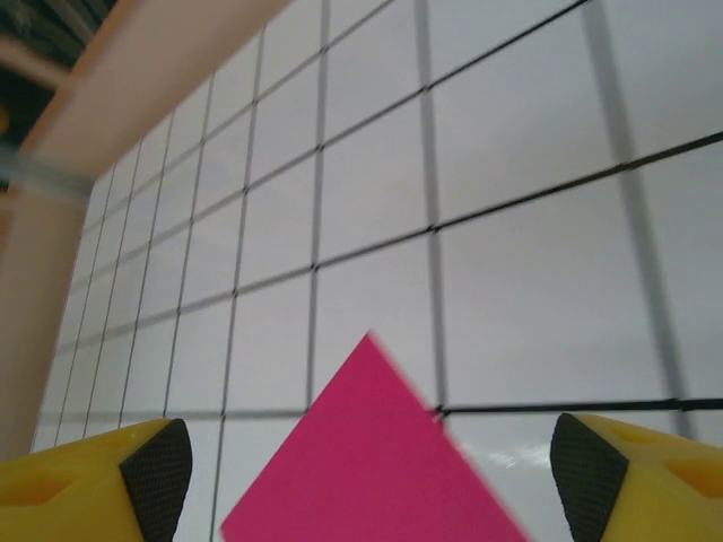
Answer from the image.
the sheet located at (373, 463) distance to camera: 243 millimeters
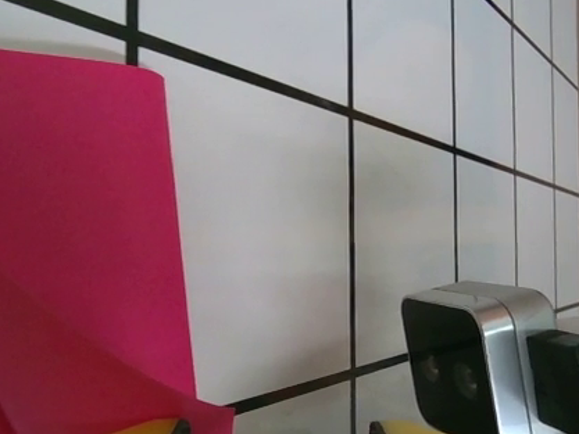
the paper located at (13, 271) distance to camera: 108 millimeters
